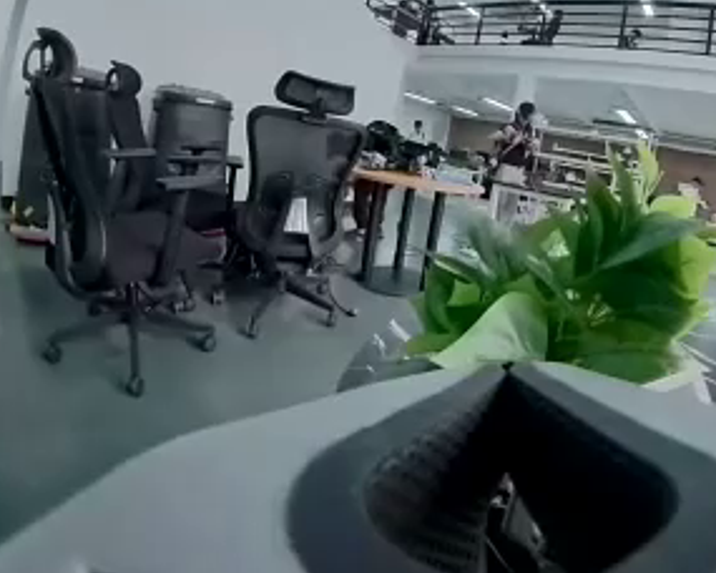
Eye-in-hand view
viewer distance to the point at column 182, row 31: 267.7 cm
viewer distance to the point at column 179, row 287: 197.0 cm
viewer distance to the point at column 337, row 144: 167.9 cm
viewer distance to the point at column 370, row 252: 257.3 cm
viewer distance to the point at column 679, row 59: 301.2 cm
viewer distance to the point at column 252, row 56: 313.8 cm
